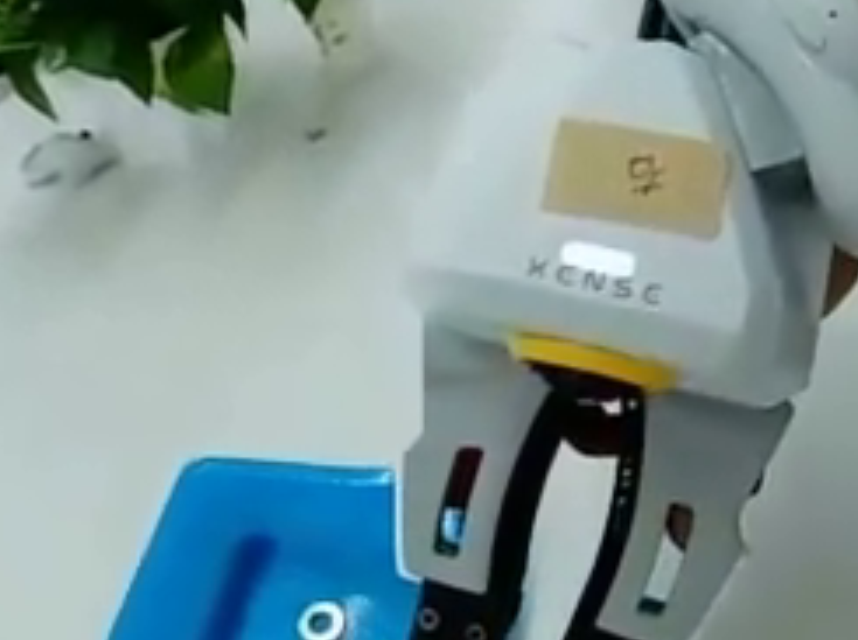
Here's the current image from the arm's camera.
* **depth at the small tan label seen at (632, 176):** 4.0 inches
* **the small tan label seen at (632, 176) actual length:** 1.0 inches
